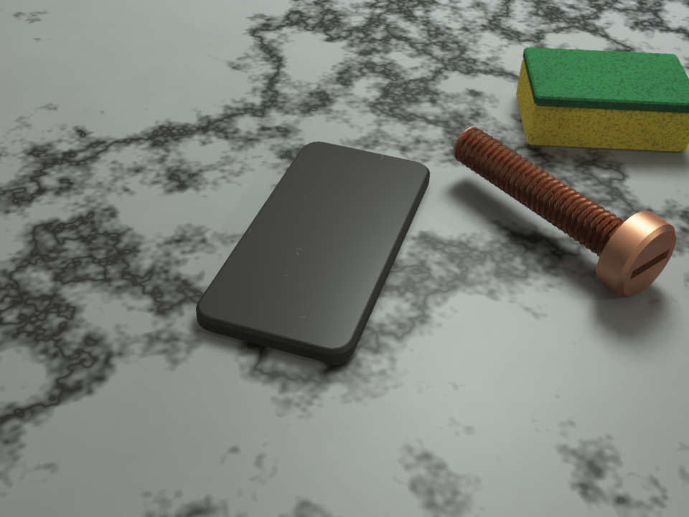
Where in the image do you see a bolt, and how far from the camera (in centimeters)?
(575, 215), 40.1 centimeters

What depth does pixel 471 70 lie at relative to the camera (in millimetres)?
552

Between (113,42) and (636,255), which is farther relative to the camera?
(113,42)

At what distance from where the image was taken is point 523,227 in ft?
1.416

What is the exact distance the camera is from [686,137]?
1.570 feet

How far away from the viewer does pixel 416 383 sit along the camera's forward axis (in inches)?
13.90

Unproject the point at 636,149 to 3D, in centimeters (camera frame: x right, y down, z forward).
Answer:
(16.1, -6.0, 48.5)

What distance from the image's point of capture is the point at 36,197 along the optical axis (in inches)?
17.25

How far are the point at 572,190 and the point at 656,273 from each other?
0.176 feet

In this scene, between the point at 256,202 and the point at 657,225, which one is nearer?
the point at 657,225

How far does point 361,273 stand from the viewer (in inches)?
15.36

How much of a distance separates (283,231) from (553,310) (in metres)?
0.128

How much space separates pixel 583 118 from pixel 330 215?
155 millimetres

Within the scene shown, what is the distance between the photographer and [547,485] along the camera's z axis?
0.318 metres

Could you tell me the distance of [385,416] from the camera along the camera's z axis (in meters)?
0.339

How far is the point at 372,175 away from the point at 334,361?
0.408 feet

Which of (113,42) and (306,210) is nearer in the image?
(306,210)

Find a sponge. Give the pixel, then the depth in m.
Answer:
[603, 100], 0.466 m

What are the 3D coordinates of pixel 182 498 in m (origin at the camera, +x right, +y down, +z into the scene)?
(-0.057, 0.084, 0.309)
